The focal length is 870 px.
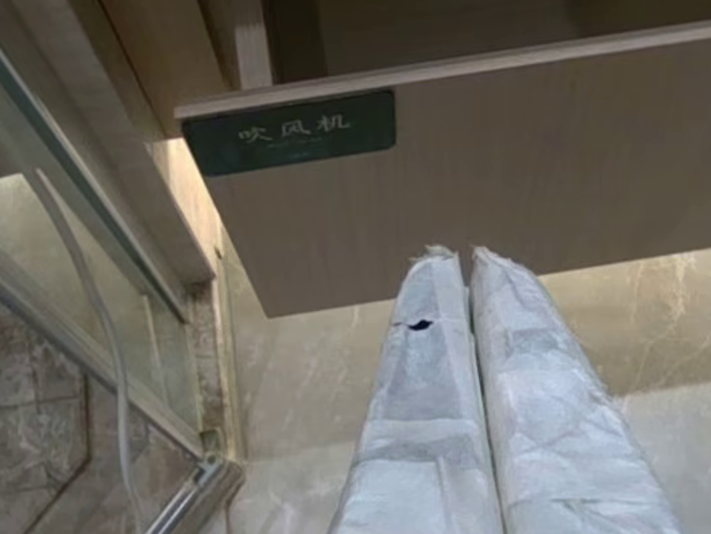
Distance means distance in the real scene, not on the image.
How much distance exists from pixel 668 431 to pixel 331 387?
12.60 inches

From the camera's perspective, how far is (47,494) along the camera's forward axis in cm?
74.8

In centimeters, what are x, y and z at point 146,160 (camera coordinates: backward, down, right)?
(-62.8, -7.4, -15.2)

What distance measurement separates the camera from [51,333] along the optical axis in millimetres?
443

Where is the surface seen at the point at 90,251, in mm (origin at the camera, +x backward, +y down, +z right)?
(-565, -9, -174)

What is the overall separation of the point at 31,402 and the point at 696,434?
62.0 cm

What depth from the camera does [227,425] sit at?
2.530 feet

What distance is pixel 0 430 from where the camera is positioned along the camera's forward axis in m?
0.781

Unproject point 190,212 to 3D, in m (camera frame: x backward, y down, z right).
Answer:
(-0.740, -0.044, -0.142)

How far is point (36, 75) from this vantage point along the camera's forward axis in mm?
494

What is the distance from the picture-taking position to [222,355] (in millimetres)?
805

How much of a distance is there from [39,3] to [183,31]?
4.92 inches

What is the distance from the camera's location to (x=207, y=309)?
82.1 cm

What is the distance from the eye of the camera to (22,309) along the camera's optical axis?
1.342 ft

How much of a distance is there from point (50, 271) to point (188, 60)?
0.218 metres

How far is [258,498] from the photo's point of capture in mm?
776
